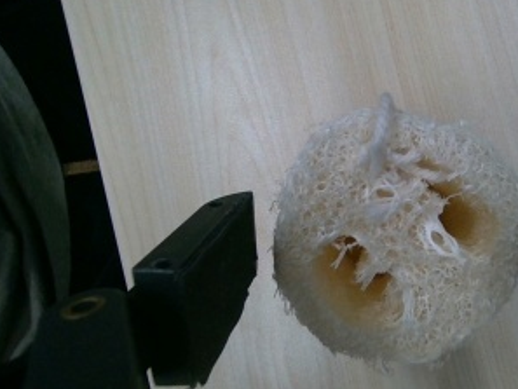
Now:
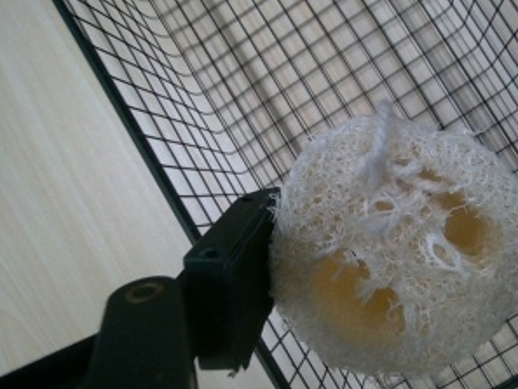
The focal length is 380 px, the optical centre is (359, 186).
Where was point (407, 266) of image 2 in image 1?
moved
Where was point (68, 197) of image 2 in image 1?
[366, 17]
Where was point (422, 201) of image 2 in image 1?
moved
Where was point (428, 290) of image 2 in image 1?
moved
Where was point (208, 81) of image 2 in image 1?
out of view
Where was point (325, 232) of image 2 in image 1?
moved
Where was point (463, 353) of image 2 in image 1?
moved
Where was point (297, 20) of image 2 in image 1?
out of view
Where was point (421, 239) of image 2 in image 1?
moved
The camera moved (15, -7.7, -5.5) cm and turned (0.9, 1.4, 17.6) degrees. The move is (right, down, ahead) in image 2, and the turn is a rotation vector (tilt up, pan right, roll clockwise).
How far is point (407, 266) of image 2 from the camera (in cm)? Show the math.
Same point in image 1: it moved, so can't triangulate
Estimated depth ≈ 7.1 cm
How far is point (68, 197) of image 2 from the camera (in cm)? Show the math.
Same point in image 1: (366, 17)
Lens distortion: small
Without the rotation = (366, 17) rotated by (-0.9, -1.4, -17.6) degrees = (307, 31)
Parallax in x = 307 − 68 = 239 px
Pixels from centre = 307 − 359 = -52 px
Depth = (focal length × move right − pixels from centre × move ahead) ÷ parallax = (380 × 15 − (-52) × (-5.5)) ÷ 239 = (5700 − 286) ÷ 239 = 5414 ÷ 239 = 22.7 cm
